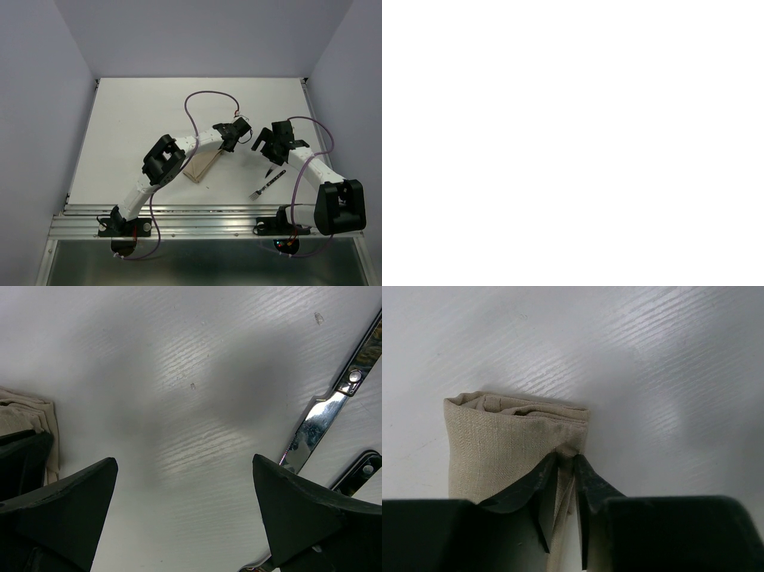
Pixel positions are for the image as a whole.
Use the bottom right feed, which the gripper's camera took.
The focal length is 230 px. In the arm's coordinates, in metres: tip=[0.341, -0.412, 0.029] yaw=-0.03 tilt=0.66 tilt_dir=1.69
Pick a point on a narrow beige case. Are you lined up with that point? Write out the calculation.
Narrow beige case: pixel (502, 441)
Spot straight below the gripper: (565, 457)
Offset right in the image ~ -0.036 m
Offset up in the image ~ 0.013 m
Image right, in the arm's axes = (cos(yaw), sin(yaw)) = (cos(-0.03), sin(-0.03)) = (1.000, -0.030)
Image up, in the arm's axes = (-sin(yaw), cos(yaw)) = (0.030, 1.000)
Move = offset right * image right + offset up * image up = -0.036 * (1.000, -0.030) + 0.013 * (0.030, 1.000) = (-0.036, 0.014) m
Goal = tip + move = (0.341, -0.412) + (-0.036, 0.014) = (0.305, -0.398) m
Distance to move = sqrt((-0.036)**2 + 0.014**2) = 0.039 m
Lined up (within 0.02 m)? 0.039 >= 0.02, so no
